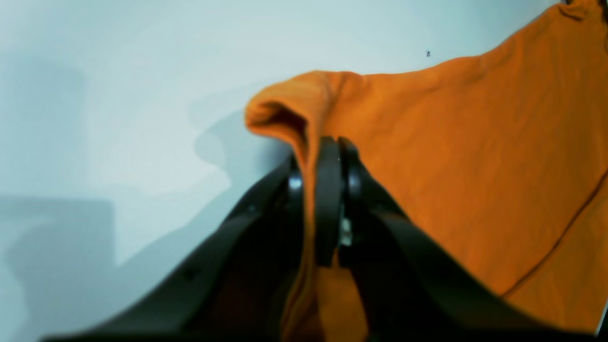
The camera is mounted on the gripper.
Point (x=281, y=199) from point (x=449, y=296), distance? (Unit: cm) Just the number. 5.6
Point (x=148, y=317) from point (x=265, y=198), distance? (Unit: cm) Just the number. 4.4
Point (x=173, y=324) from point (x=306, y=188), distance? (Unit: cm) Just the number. 5.5
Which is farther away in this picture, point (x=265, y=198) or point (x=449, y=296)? point (x=265, y=198)
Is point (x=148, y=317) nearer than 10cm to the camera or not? yes
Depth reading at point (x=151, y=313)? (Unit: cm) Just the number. 5.3
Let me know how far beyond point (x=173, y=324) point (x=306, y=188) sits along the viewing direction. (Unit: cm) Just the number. 4.6
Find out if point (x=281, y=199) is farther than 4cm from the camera yes
